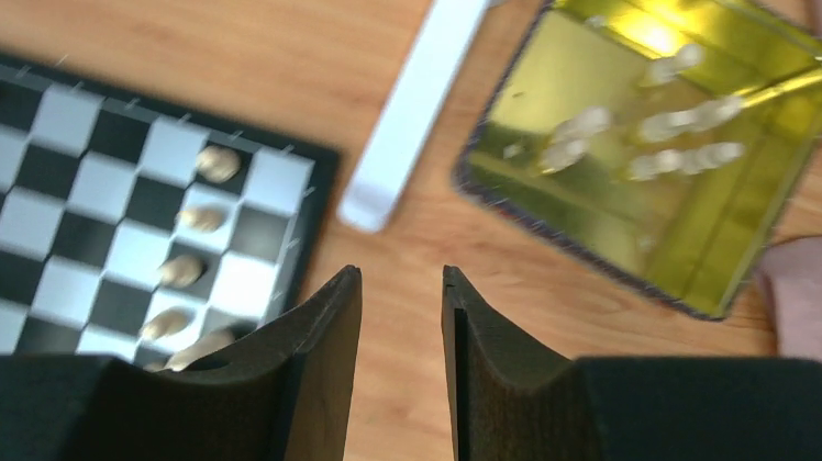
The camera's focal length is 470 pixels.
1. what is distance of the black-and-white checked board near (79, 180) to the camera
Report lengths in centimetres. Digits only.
27.2
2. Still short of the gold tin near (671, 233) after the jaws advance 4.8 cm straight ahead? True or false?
True.
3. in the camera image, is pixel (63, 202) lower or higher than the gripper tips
Higher.
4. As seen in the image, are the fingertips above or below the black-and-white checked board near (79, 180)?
Below.
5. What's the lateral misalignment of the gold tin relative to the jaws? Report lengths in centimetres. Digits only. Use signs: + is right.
+16.8
